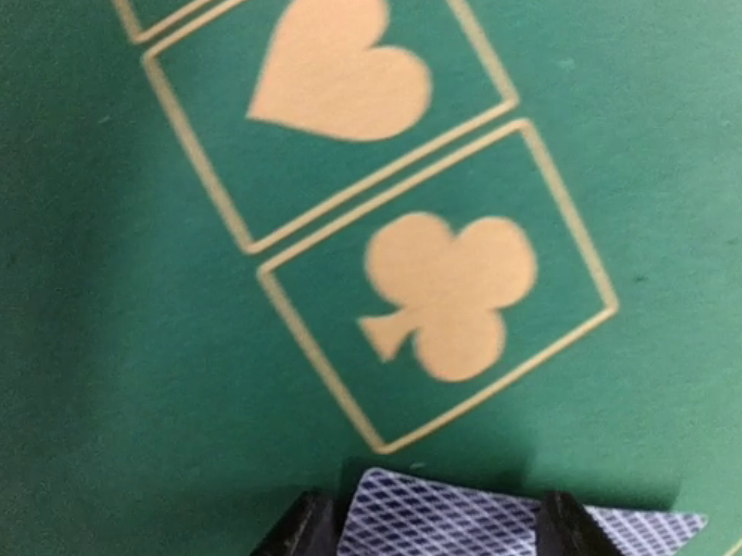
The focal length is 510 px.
### Need the vertical delta between the gripper's pointing axis and the playing card @ (x=431, y=550) in gripper coordinates.
down: 0.3 in

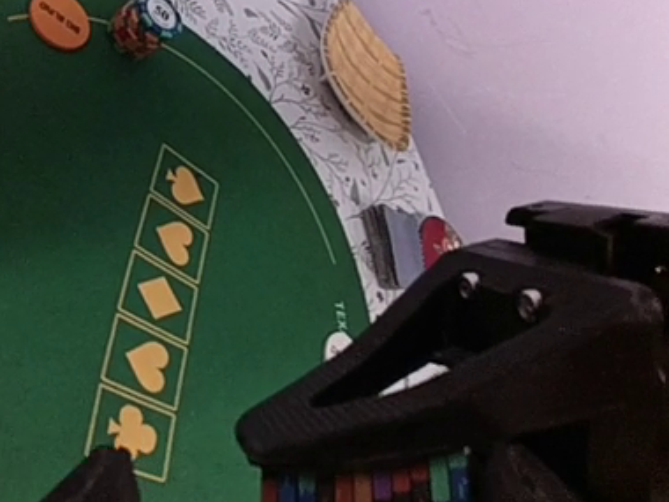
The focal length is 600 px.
### Need the vertical delta between the gripper's pointing axis and the orange button @ (x=60, y=22) in gripper coordinates.
up: 0.7 in

